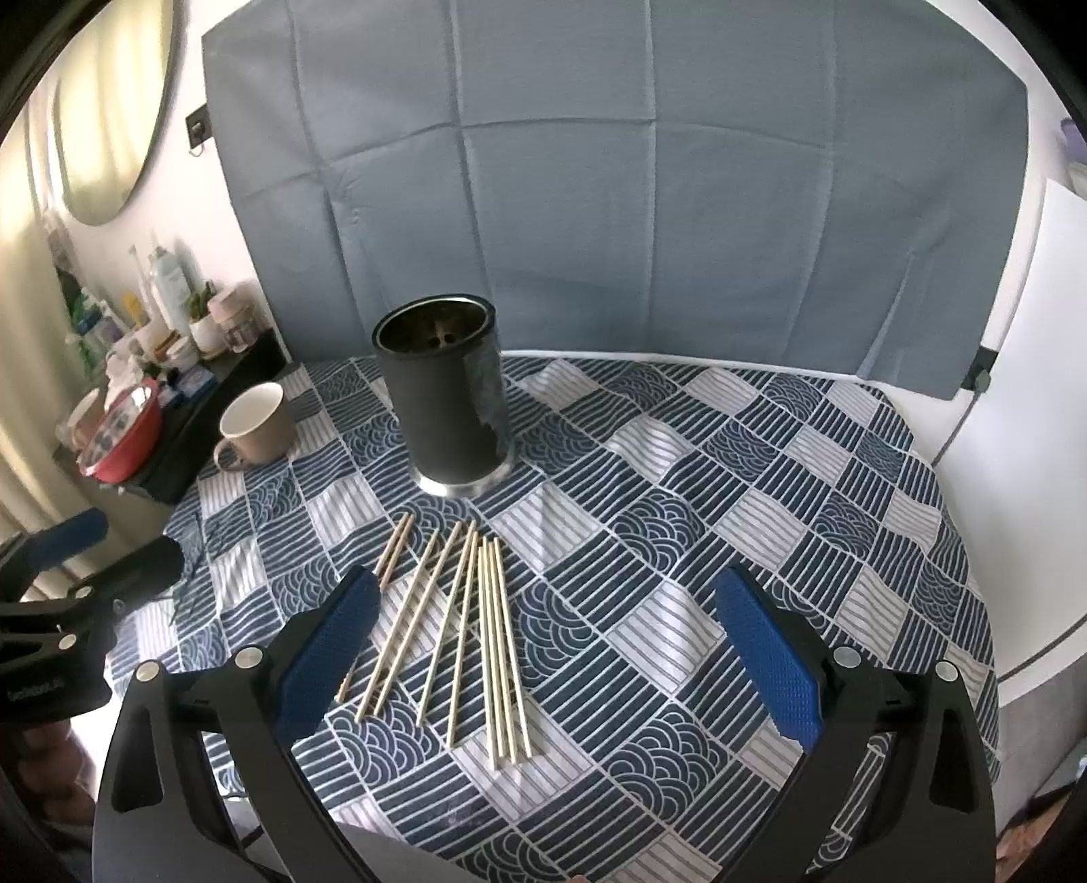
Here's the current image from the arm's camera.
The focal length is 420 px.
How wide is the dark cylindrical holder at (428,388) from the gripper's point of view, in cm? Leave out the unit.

9.9

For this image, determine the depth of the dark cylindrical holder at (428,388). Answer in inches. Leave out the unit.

12.7

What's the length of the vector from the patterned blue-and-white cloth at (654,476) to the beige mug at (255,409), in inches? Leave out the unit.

19.8

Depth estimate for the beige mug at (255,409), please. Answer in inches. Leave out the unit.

18.0

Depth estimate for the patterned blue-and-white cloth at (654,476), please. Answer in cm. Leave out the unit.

41.4

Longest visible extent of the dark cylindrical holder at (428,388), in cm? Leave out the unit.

19.8

